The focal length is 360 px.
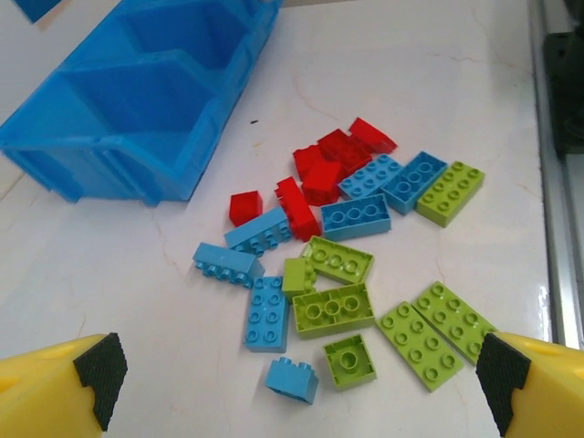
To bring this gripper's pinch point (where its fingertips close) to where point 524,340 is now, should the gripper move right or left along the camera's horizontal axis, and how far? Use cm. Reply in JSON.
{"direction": "right", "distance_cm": 5.2}

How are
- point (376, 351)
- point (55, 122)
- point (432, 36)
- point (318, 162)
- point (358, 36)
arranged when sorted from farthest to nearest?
point (358, 36)
point (432, 36)
point (55, 122)
point (318, 162)
point (376, 351)

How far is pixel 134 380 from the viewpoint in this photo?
32.3cm

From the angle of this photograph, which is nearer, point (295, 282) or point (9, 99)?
point (295, 282)

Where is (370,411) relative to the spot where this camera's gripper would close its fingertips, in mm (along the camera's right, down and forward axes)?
(57, 109, 171)

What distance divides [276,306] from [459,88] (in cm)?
34.8

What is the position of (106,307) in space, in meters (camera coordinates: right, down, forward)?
(-0.197, 0.095, 0.377)

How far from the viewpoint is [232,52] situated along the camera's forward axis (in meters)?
0.573

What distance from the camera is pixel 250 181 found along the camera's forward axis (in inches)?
17.08

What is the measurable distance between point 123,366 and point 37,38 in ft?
2.356

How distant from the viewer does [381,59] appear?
0.513 meters

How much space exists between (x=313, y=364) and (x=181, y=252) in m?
0.192

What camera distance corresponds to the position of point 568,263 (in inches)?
11.53

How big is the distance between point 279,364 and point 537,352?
219mm

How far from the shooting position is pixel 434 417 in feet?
0.829

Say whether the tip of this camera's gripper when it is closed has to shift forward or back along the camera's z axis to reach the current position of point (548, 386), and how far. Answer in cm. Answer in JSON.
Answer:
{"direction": "back", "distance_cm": 2.5}

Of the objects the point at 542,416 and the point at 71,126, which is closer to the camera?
the point at 542,416

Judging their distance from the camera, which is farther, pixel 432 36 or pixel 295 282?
pixel 432 36

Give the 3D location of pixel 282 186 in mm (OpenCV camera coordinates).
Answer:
(-10, -33, 375)

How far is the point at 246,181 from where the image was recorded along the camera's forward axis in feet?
1.429

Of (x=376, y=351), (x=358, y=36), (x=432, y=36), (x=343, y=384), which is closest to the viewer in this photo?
(x=343, y=384)

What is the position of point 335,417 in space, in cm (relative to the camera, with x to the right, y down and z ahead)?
(3.2, 14.9, 26.8)

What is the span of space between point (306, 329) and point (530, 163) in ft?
0.906

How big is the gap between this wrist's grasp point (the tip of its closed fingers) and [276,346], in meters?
0.212

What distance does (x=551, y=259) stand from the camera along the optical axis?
11.72 inches

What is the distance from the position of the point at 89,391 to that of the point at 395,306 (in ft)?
0.863

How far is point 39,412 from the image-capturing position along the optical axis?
0.066m
